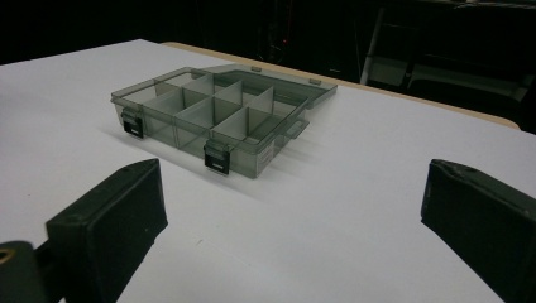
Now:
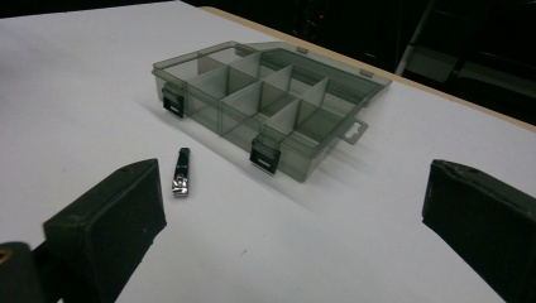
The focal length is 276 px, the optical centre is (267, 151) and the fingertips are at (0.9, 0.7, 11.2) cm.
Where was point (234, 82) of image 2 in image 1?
[189, 101]
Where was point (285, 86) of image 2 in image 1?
[237, 100]
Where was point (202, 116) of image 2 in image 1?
[163, 135]
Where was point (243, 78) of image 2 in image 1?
[197, 97]
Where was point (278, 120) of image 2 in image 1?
[227, 126]
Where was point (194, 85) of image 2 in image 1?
[149, 106]
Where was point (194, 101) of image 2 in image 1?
[152, 122]
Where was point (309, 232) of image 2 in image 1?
[260, 218]
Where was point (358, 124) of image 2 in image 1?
[300, 122]
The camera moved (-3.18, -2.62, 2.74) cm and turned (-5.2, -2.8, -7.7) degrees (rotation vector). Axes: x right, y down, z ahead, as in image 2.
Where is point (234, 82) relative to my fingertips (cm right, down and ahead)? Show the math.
Match in image 1: (189, 101)
Lens distortion: small
Without the rotation = (189, 101) rotated by (5.2, 2.8, 7.7) degrees = (211, 66)
Parallax in x = 211 - 234 = -23 px
Pixels from centre = 211 - 267 = -56 px
Depth = (focal length * move right - pixels from centre * move ahead) / parallax = (276 * (-3.18) - (-56) * 2.74) / (-23) = (-877.68 - (-153.44)) / (-23) = -724.24 / (-23) = 31.5 cm
Right of the camera = (x - centre x) * depth / focal length = (234 - 267) * 31.5 / 276 = -3.8 cm
Down from the camera = (y - centre y) * depth / focal length = (82 - 151) * 31.5 / 276 = -7.9 cm
Offset = (right, down, depth) - fingertips = (-3.8, -7.9, 31.5) - (0.9, 0.7, 11.2) = (-4.7, -8.6, 20.3) cm
Between the fingers? no
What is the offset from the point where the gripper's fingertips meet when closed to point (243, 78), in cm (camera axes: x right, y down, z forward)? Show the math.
Match in image 1: (197, 97)
Lens distortion: small
Without the rotation = (197, 97) rotated by (5.2, 2.8, 7.7) degrees = (219, 63)
Parallax in x = 219 - 243 = -24 px
Pixels from centre = 219 - 267 = -48 px
Depth = (focal length * move right - pixels from centre * move ahead) / parallax = (276 * (-3.18) - (-48) * 2.74) / (-24) = (-877.68 - (-131.52)) / (-24) = -746.16 / (-24) = 31.1 cm
Right of the camera = (x - centre x) * depth / focal length = (243 - 267) * 31.1 / 276 = -2.7 cm
Down from the camera = (y - centre y) * depth / focal length = (78 - 151) * 31.1 / 276 = -8.2 cm
Offset = (right, down, depth) - fingertips = (-2.7, -8.2, 31.1) - (0.9, 0.7, 11.2) = (-3.6, -8.9, 19.9) cm
Between the fingers? no
